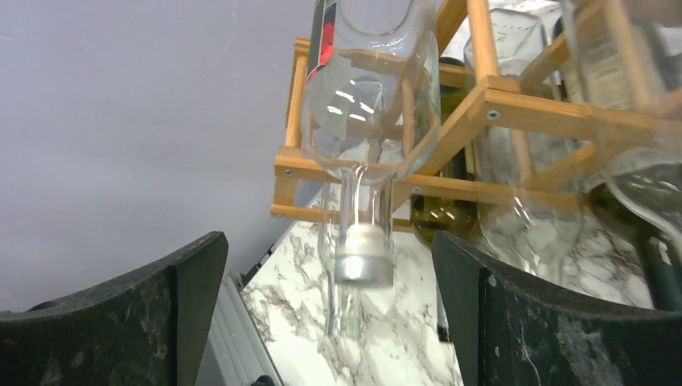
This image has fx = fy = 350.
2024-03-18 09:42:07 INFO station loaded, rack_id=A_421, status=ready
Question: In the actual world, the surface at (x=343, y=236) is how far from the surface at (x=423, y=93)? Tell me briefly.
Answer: Somewhere around 0.10 metres.

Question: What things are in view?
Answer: A wooden rack, several clear and dark glass bottles, a marbled surface, a plain grey wall and two black gripper fingers are in view.

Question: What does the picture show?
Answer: A gripper's view of upside-down glass bottles in a wooden rack over a marbled surface.

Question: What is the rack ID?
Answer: A_421

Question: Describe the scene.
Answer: Clear and dark glass bottles hang neck-down in a light wooden rack above a white marbled surface. A plain grey wall fills the left side. Two black gripper fingers reach in from the bottom corners, with a clear bottle's neck between them in the view.

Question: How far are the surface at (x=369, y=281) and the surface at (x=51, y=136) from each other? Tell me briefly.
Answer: Just about 0.39 metres.

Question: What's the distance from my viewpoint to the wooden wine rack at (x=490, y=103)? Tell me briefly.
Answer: I'd estimate 0.19 metres.

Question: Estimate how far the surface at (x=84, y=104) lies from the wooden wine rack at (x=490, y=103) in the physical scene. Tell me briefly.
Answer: About 0.40 metres.

